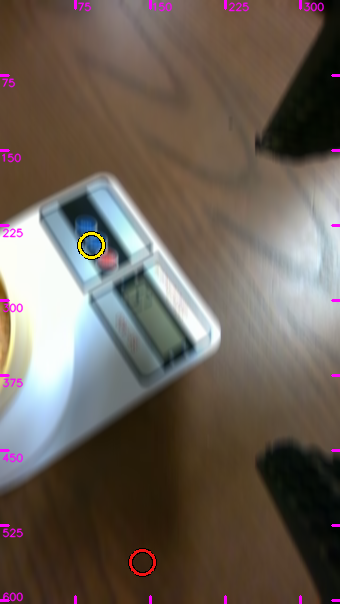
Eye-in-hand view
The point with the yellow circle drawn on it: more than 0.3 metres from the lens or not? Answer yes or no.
no
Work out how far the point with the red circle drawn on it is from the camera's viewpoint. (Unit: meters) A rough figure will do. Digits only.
0.18
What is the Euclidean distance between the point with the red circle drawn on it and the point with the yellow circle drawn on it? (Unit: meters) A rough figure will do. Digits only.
0.20
